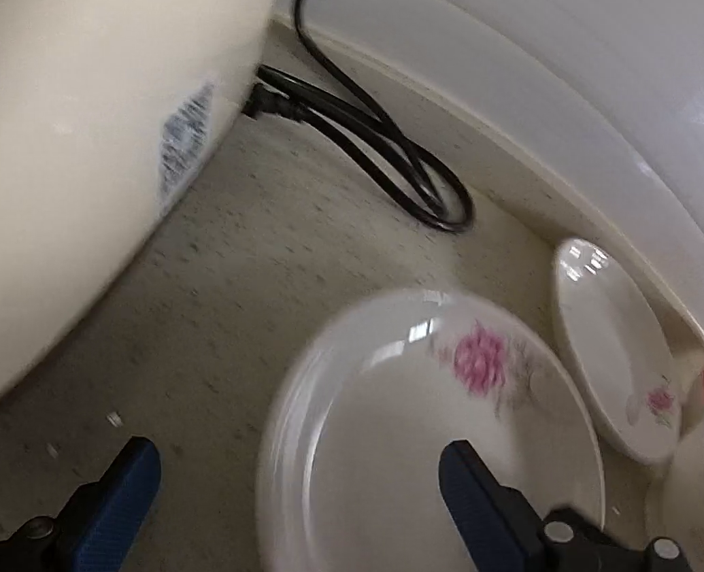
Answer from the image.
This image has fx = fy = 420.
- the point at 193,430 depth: 10.9 centimetres.
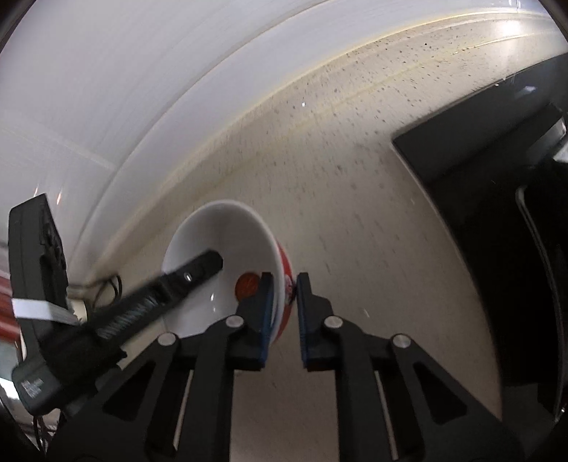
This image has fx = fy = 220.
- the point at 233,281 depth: 15.8 centimetres.
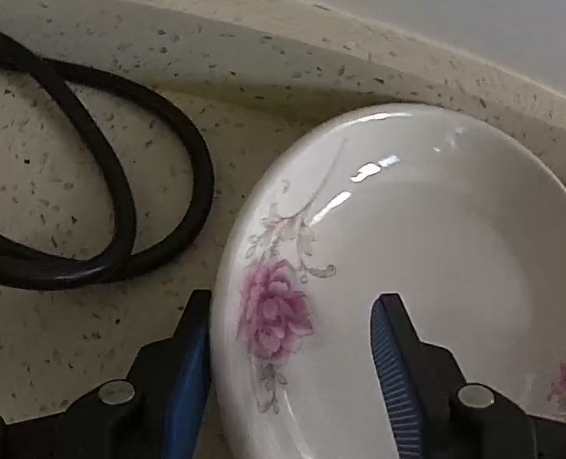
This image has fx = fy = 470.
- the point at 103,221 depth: 16.4 centimetres.
